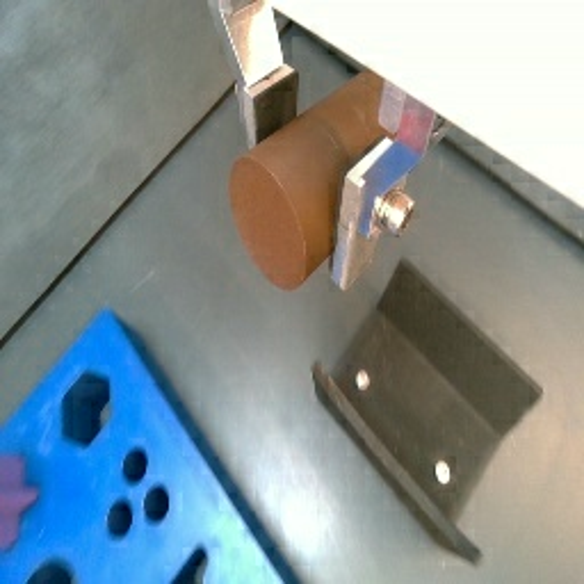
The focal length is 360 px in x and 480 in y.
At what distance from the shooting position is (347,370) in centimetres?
29.4

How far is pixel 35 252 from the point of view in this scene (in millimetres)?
346

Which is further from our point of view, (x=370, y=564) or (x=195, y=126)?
(x=195, y=126)

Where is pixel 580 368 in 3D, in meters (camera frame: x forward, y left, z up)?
(0.278, -0.232, -0.044)

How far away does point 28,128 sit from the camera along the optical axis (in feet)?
1.073

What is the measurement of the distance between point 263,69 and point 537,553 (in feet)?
0.964

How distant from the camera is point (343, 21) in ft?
0.264

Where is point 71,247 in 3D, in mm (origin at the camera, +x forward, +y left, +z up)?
(359, 216, 36)

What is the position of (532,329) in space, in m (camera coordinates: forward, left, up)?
(0.292, -0.204, -0.022)

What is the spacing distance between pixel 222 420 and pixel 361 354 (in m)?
0.124

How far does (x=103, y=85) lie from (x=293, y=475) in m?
0.327

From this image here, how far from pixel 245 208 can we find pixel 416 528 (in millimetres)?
227

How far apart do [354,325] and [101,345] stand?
0.209 metres

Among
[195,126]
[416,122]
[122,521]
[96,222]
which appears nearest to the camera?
[416,122]

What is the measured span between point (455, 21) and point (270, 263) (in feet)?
0.296

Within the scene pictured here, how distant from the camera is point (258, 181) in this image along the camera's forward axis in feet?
0.411

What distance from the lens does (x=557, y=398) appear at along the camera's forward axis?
274 mm

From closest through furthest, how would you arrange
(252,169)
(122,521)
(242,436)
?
(252,169)
(122,521)
(242,436)

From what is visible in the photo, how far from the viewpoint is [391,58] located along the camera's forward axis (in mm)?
75

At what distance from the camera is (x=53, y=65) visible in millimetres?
327

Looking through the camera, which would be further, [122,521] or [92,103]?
[92,103]

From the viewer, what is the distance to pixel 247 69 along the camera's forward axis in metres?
0.128
